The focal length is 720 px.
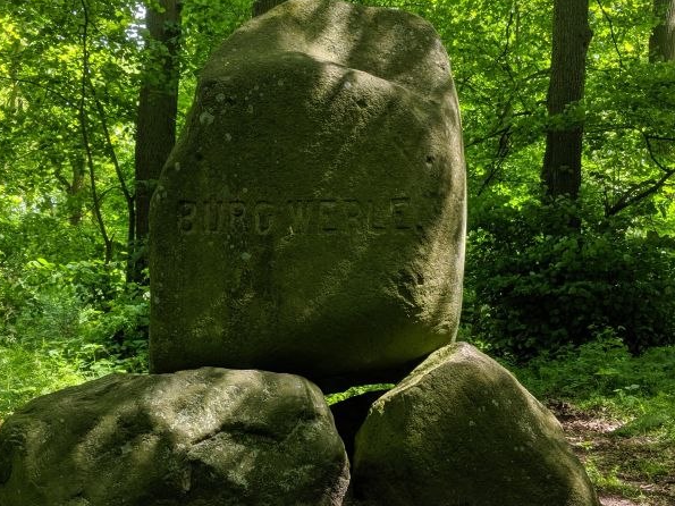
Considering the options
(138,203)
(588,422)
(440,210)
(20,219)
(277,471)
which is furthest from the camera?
(20,219)

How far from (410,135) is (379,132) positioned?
0.62 ft

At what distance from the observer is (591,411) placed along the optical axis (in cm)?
667

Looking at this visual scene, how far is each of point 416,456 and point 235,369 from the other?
108 cm

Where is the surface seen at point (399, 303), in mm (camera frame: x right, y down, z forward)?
(347, 282, 4025)

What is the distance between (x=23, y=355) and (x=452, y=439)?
4.74m

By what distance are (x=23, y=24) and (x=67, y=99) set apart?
3.51 ft

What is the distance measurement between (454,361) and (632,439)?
2.61 m

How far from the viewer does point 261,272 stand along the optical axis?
404 cm

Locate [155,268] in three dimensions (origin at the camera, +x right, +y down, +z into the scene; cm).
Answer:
(-106, 9, 419)

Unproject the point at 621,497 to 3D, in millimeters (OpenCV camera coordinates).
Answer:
(1710, 1476, 4376)

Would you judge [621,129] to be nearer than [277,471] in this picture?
No

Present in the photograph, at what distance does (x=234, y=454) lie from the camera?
3.45m

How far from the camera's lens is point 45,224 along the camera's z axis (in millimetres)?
11186

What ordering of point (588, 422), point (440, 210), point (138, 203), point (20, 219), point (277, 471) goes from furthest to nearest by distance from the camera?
point (20, 219) → point (138, 203) → point (588, 422) → point (440, 210) → point (277, 471)

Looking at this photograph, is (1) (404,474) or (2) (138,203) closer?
(1) (404,474)

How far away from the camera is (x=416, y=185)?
162 inches

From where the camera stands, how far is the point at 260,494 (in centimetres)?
344

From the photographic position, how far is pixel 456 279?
4.34 metres

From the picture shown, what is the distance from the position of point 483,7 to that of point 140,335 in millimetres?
8284

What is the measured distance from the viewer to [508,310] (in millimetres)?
9304

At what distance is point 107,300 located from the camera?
29.8ft
